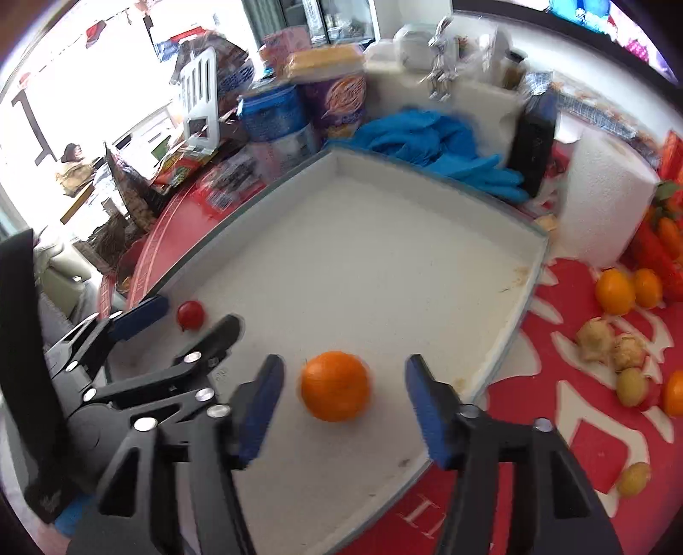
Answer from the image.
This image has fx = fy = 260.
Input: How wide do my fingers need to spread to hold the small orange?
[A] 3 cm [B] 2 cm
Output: A
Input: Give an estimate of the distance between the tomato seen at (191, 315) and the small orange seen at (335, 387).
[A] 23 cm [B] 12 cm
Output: B
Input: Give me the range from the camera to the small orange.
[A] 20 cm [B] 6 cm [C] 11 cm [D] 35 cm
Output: C
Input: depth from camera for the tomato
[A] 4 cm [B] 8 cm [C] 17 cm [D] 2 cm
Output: C
